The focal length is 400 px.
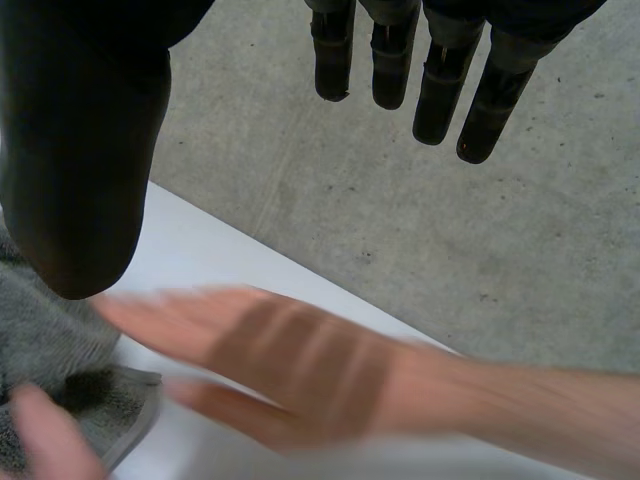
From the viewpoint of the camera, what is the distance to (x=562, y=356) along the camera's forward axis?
0.628m

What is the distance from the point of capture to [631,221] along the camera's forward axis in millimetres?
570

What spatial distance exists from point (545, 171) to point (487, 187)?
85 mm

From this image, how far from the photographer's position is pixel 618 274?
1.926ft

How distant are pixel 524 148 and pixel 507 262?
0.180 m

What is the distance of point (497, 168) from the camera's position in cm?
61.2

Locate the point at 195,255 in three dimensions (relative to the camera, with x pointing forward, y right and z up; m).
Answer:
(0.588, -0.180, -0.028)

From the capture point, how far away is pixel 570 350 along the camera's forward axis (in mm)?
623

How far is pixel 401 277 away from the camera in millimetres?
686

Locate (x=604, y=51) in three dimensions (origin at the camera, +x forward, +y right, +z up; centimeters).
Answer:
(54.6, 40.3, 25.9)

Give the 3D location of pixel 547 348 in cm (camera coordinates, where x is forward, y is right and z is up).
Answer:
(63.4, 37.5, -18.1)

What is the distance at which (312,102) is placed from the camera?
0.681 m

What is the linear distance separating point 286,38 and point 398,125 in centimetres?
24.7

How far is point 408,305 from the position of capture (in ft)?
2.267

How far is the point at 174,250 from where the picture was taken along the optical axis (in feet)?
1.889

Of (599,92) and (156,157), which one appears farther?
(156,157)

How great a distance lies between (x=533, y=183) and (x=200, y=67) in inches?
24.10

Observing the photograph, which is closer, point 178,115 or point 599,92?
point 599,92

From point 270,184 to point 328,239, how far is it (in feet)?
0.486

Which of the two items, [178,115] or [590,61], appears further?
[178,115]

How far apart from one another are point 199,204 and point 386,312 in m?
0.416
